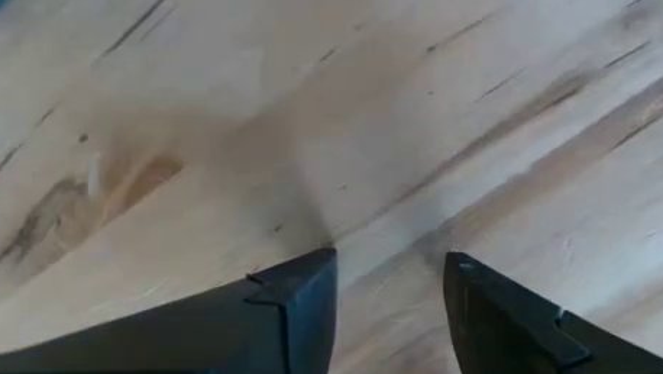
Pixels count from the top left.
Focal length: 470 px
Tell me how far into the scene pixel [501, 171] sits, measured from the camera.
A. 4.8cm B. 9.4cm
-> B
Along the viewing direction, how far away is pixel [109, 194]?
A. 9.0cm B. 5.2cm
-> A
I'm wondering how far pixel [190, 134] is from pixel [605, 38].
A. 8.0cm B. 3.7cm
-> A
i need the depth for pixel [181, 87]
A. 4.3cm B. 6.0cm C. 8.5cm
-> C
